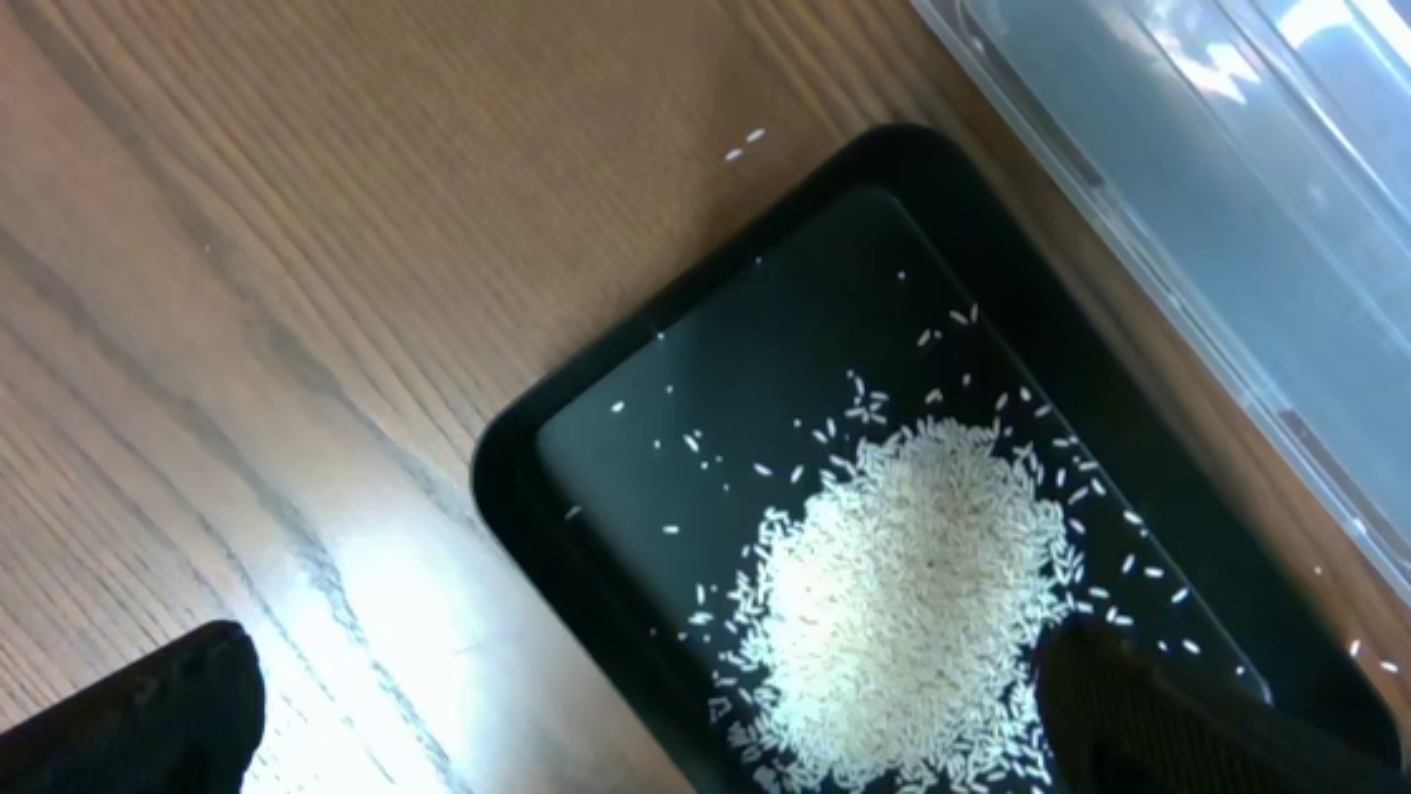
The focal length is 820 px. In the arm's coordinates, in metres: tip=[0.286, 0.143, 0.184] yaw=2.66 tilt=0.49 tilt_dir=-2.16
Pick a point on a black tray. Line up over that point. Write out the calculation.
Black tray: at (885, 248)
Going straight down, the gripper lands at: (606, 487)
Offset right in the image ≈ 0.098 m
Offset up in the image ≈ 0.085 m
Image right, in the arm's axes = (cos(yaw), sin(yaw)) = (cos(2.66), sin(2.66)) = (-0.886, 0.463)
Image up, in the arm's axes = (-sin(yaw), cos(yaw)) = (-0.463, -0.886)
Move = offset right × image right + offset up × image up = 0.098 × (-0.886, 0.463) + 0.085 × (-0.463, -0.886) = (-0.126, -0.030) m
Target = tip + move = (0.286, 0.143) + (-0.126, -0.030) = (0.160, 0.113) m
Length of the move = √((-0.126)² + (-0.030)²) = 0.130 m
Lined up already (within 0.02 m)? 0.130 ≥ 0.02, so no
